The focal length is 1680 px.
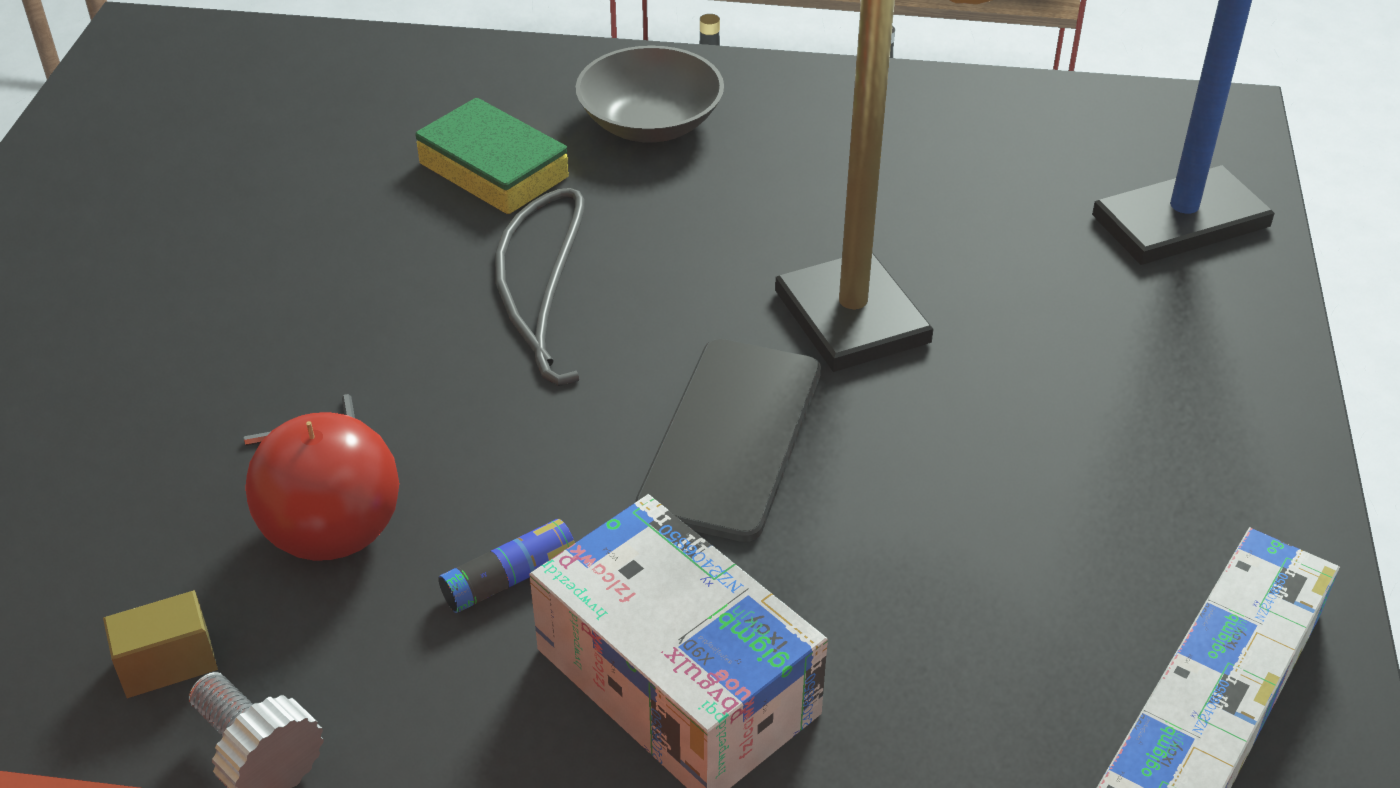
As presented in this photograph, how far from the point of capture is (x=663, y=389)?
981 mm

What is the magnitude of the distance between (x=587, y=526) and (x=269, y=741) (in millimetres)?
217

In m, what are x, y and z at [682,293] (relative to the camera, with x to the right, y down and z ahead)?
(-0.011, -0.062, 1.043)

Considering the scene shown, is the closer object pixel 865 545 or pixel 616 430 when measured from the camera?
pixel 865 545

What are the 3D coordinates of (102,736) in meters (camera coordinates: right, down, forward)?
(-0.286, 0.164, 0.807)

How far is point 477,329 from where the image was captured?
101.9 centimetres

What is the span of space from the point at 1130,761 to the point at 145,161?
0.762 meters

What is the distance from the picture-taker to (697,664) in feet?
2.504

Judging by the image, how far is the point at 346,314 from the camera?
1.029m

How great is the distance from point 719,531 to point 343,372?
25.6cm

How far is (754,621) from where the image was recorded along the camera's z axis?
0.781 m

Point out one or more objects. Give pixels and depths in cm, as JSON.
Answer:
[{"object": "box", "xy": [679, 645], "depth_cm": 77.1}]

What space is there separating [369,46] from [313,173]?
0.159 meters

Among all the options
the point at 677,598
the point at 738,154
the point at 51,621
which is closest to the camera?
the point at 677,598

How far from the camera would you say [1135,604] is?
0.865 m

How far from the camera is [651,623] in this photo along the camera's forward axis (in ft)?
2.560

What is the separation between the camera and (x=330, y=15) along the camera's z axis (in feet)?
9.549
